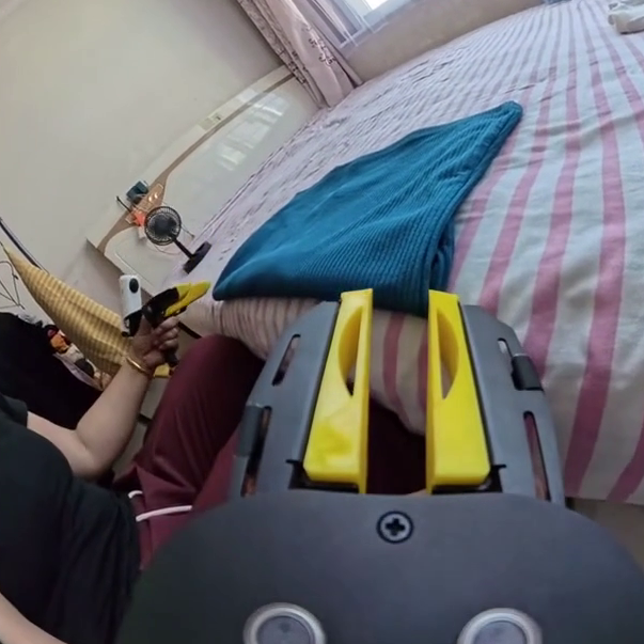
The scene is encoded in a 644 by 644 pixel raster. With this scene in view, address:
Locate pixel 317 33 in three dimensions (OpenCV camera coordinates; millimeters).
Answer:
(-213, -2450, 1883)

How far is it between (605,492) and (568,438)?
7.3cm

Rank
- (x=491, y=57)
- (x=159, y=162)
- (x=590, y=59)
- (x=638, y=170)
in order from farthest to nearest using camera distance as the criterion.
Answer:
(x=159, y=162) → (x=491, y=57) → (x=590, y=59) → (x=638, y=170)

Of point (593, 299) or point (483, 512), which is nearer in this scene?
point (483, 512)

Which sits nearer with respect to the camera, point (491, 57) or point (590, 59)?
point (590, 59)

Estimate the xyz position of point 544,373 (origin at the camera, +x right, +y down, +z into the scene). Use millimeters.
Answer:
(126, 33, 140)

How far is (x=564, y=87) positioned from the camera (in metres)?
0.250

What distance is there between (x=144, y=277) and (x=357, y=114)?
1.688 meters

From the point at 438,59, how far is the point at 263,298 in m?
1.469

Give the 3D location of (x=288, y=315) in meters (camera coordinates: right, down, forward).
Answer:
(-0.045, -0.009, 0.408)

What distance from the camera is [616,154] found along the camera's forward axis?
0.144 metres

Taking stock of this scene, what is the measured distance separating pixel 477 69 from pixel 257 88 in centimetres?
228.5

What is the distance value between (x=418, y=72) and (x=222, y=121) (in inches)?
64.75

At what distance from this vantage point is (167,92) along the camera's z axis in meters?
1.803

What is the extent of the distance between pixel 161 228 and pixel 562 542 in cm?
180.3

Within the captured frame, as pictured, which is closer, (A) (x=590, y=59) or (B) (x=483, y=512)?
(B) (x=483, y=512)

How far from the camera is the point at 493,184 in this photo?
0.245 meters

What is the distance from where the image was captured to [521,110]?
11.46 inches

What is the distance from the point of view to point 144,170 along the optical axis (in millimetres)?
1859

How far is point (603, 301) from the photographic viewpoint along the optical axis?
0.389 ft

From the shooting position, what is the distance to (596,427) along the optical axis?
0.379 ft

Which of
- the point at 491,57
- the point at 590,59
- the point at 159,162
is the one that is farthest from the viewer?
the point at 159,162

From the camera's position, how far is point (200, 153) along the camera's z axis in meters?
2.015
